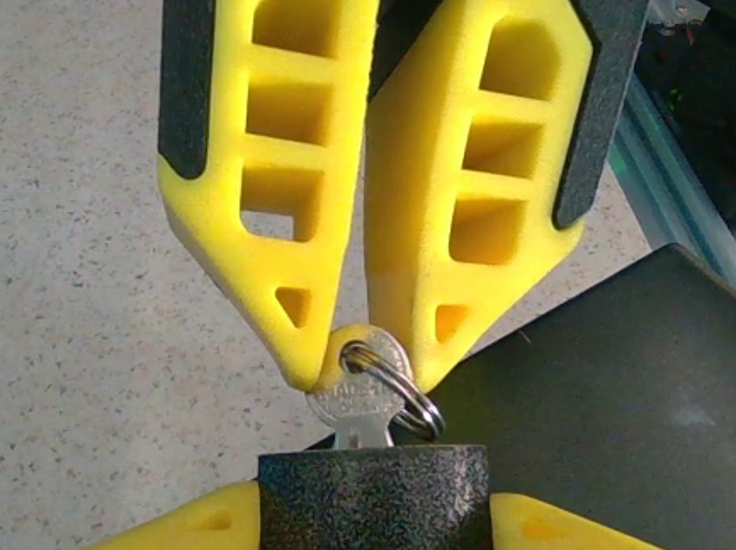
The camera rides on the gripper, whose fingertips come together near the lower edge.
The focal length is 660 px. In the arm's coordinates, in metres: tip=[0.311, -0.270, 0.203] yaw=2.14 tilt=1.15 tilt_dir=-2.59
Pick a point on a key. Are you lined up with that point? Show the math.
Key: at (361, 415)
Going straight down, the gripper lands at: (377, 532)
Offset right in the picture ≈ -0.002 m
Offset up in the picture ≈ 0.015 m
Picture right, in the arm's axes = (cos(yaw), sin(yaw)) = (cos(2.14), sin(2.14)) = (-0.539, 0.842)
Picture up, in the arm's axes = (-sin(yaw), cos(yaw)) = (-0.842, -0.539)
Move = offset right × picture right + offset up × picture up = -0.002 × (-0.539, 0.842) + 0.015 × (-0.842, -0.539) = (-0.012, -0.010) m
Goal = tip + move = (0.311, -0.270) + (-0.012, -0.010) = (0.299, -0.280) m
Distance to move = √((-0.012)² + (-0.010)²) = 0.016 m
Lined up (within 0.02 m)? 0.016 < 0.02, so yes
